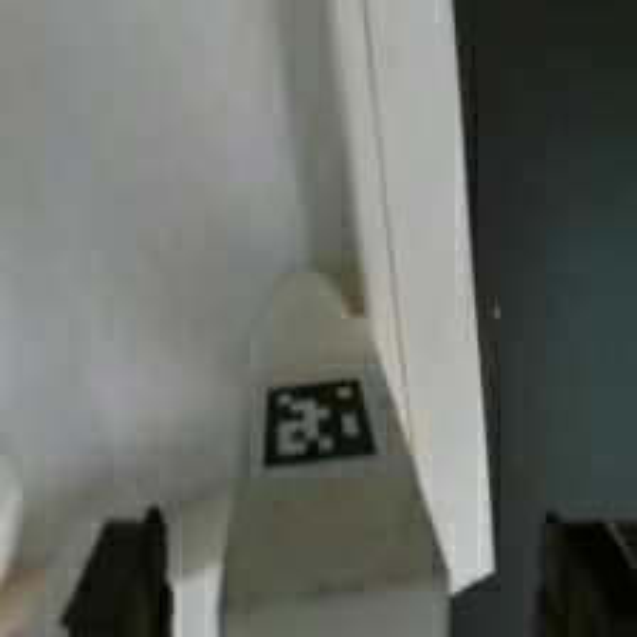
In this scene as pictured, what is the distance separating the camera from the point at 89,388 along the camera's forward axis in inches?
5.61

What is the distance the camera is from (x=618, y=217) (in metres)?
0.15

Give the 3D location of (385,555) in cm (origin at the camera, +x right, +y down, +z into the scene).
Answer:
(0.9, 2.0, 6.5)

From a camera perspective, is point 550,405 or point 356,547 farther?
point 550,405

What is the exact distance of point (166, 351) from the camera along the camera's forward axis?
142mm

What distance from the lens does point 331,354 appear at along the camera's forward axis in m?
0.11

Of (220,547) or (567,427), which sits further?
(567,427)

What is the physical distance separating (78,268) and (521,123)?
0.14m

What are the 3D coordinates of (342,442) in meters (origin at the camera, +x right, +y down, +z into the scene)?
(0.004, 0.013, 0.083)

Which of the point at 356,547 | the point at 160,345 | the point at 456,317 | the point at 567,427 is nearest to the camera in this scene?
the point at 356,547

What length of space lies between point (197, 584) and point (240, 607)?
2.97 inches

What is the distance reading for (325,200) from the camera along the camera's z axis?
138 millimetres

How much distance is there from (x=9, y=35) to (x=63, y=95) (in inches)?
0.64

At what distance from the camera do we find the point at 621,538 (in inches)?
2.96

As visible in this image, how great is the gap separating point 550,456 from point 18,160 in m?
0.18

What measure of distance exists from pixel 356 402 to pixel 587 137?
0.10 metres

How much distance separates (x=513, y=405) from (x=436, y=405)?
49 mm

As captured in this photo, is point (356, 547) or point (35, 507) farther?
point (35, 507)

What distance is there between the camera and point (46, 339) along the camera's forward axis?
0.455 feet

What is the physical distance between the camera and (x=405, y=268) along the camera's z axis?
118mm

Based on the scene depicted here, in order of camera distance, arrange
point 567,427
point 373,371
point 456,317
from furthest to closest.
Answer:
point 567,427, point 456,317, point 373,371

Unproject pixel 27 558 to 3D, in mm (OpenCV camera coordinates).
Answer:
(-99, 46, 150)

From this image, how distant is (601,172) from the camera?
148 mm
